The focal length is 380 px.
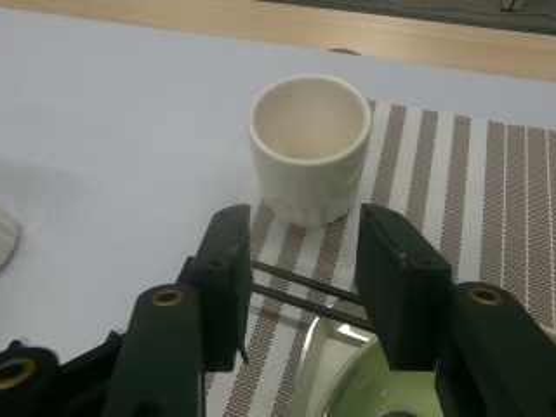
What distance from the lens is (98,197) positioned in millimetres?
261

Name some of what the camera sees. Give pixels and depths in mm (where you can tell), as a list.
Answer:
- pale green bowl (355, 384): 142 mm
- cup (311, 157)

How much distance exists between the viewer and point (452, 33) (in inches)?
13.77

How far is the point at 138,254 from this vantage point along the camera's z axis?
0.236 m

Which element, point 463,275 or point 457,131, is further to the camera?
point 457,131

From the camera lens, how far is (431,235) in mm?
229

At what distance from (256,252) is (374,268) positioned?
148 mm

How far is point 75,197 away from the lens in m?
0.263

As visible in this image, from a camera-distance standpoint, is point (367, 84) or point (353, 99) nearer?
point (353, 99)

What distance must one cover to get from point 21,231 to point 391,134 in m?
0.264

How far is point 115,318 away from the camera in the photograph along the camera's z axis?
0.216 metres

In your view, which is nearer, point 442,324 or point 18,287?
point 442,324

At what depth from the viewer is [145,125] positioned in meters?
0.293

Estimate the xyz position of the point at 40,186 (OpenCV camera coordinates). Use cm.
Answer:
(-17.2, -1.6, 27.0)

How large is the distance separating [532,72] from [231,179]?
0.271 meters

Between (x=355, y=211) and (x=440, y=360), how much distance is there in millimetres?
172

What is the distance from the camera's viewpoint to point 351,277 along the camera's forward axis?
219 millimetres

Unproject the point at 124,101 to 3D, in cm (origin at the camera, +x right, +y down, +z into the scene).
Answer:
(-12.7, -8.8, 30.8)
